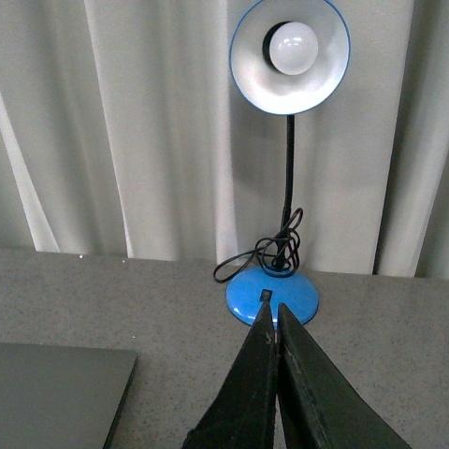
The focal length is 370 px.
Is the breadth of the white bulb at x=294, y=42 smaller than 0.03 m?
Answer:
No.
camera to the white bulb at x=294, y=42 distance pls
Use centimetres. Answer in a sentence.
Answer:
The distance from the camera to the white bulb at x=294, y=42 is 35.7 cm.
